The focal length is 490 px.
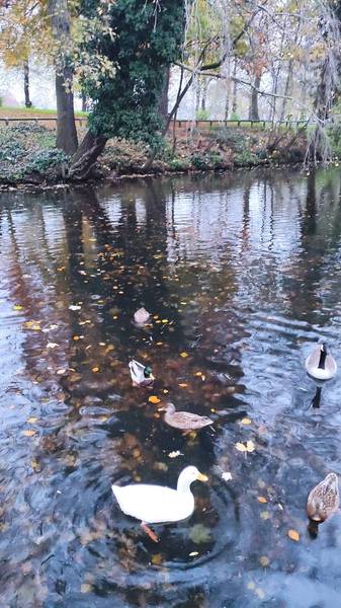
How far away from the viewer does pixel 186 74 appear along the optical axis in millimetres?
23922

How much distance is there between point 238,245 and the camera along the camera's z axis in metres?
10.6

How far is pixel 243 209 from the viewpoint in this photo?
15.0 m

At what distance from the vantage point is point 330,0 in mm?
18281

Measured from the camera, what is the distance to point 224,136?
30.2 meters

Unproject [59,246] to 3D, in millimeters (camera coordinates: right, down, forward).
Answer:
(-2448, -1258, 10727)

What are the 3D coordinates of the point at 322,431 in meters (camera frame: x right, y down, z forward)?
(1.37, 1.14, 4.39)

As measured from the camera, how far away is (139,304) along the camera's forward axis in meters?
7.39

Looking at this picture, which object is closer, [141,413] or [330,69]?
[141,413]

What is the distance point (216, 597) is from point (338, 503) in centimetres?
116

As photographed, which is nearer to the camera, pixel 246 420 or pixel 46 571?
pixel 46 571

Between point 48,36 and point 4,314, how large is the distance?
40.1 feet

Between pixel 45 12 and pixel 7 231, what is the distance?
11.5m

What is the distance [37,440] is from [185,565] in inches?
70.2

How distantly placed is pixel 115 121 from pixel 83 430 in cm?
1601

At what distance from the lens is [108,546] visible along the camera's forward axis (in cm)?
328

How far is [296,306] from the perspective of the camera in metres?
7.15

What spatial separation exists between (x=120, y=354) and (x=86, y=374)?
61 centimetres

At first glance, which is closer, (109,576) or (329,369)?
(109,576)

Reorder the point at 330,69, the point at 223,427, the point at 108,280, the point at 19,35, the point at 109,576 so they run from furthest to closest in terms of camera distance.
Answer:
the point at 19,35 → the point at 330,69 → the point at 108,280 → the point at 223,427 → the point at 109,576

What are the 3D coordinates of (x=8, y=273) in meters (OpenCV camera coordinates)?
(-2.95, -0.56, 8.90)

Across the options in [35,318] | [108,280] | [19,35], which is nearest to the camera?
[35,318]

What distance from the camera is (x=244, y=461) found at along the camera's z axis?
159 inches
